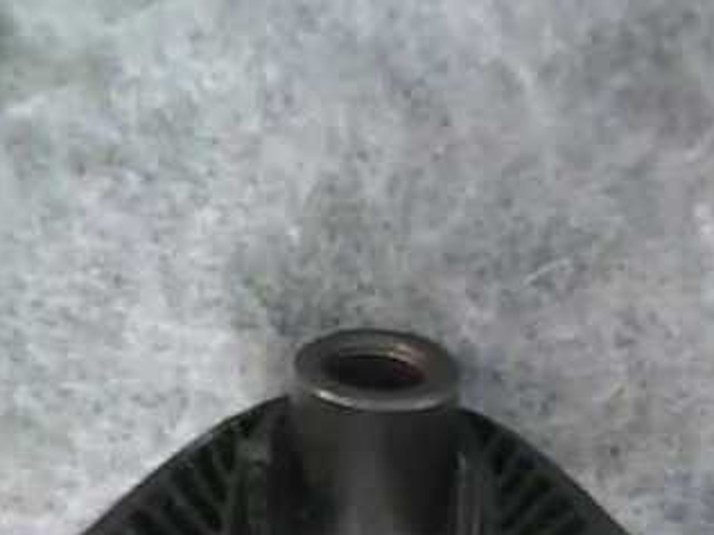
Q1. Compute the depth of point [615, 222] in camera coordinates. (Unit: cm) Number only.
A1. 11.2

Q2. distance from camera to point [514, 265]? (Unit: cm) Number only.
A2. 11.5

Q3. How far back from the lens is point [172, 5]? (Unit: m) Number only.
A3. 0.110

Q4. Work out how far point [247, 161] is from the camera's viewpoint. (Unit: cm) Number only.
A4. 11.4

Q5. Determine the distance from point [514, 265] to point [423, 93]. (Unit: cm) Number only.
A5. 2.2

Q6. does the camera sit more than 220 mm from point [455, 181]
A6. No.

